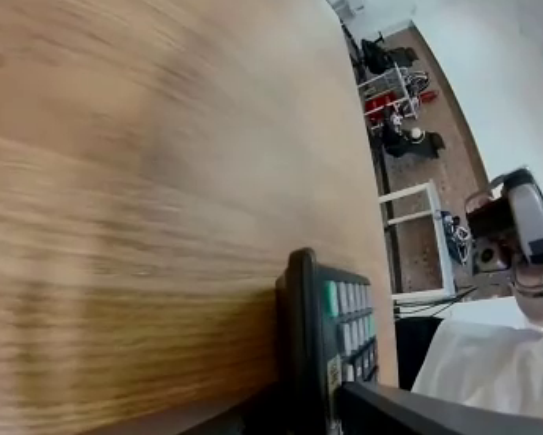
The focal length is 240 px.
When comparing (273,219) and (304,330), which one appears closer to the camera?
(304,330)

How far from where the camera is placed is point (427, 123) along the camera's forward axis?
10.383 feet

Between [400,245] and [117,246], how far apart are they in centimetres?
341.7

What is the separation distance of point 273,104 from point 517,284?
12.30 inches

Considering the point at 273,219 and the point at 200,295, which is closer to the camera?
the point at 200,295

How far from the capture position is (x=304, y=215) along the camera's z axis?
6.44 inches

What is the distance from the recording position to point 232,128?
13.3 cm

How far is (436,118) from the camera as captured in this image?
3075 mm

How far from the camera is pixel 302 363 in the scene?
0.08 meters

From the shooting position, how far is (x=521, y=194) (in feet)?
0.44

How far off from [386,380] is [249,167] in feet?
0.86

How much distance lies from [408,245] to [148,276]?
3.37 m

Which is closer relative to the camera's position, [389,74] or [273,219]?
[273,219]

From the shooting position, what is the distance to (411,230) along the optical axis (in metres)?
2.88

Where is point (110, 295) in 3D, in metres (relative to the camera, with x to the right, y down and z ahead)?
(-0.053, 0.023, 0.069)

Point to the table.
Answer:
(49, 185)

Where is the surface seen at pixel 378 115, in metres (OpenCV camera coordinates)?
(1.543, -1.593, 3.355)

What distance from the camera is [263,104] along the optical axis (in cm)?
16.1

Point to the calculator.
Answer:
(343, 322)
